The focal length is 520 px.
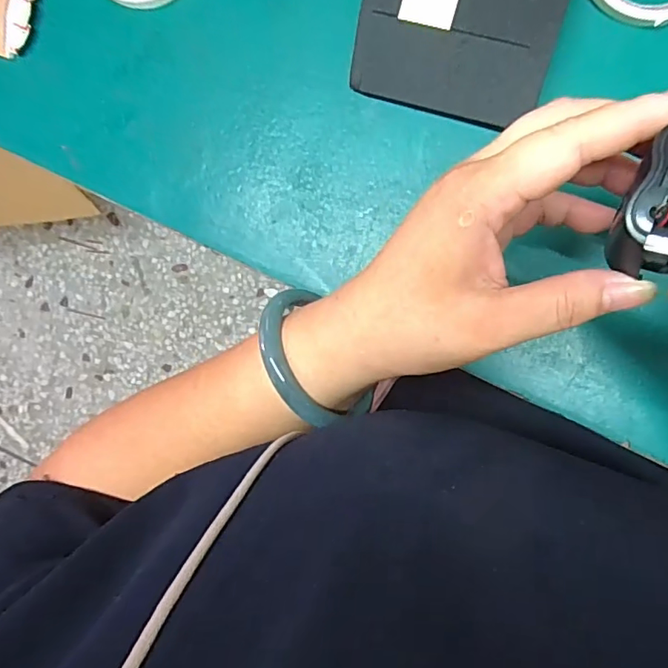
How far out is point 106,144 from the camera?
1.191 feet

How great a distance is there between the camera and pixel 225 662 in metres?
0.131

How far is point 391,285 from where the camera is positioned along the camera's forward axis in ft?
0.633

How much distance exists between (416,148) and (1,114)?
0.895ft

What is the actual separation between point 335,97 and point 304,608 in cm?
28.9

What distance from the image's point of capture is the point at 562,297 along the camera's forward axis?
0.178 m

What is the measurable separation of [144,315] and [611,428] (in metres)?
1.047

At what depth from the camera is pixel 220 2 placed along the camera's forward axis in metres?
0.342

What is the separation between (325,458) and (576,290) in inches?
4.25

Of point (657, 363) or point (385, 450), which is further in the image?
point (657, 363)

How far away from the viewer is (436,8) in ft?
0.942

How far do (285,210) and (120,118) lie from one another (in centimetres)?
12.2

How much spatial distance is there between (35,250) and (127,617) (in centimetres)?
122.9

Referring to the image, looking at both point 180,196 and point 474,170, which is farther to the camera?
point 180,196

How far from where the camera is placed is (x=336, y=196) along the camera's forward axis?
0.330 meters

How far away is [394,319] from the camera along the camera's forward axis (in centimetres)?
19.3

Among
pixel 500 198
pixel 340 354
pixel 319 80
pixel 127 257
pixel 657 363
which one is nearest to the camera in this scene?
pixel 500 198

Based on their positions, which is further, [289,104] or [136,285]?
[136,285]

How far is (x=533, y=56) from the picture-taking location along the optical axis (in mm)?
271

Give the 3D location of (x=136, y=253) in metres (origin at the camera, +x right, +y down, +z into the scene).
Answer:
(-0.400, -0.162, 1.163)

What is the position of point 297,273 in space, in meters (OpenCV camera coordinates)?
(-0.020, -0.037, 0.336)

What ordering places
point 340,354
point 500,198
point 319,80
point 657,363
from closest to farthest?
1. point 500,198
2. point 340,354
3. point 657,363
4. point 319,80

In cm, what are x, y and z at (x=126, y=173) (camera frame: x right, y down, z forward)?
(-13.0, -10.2, 36.4)
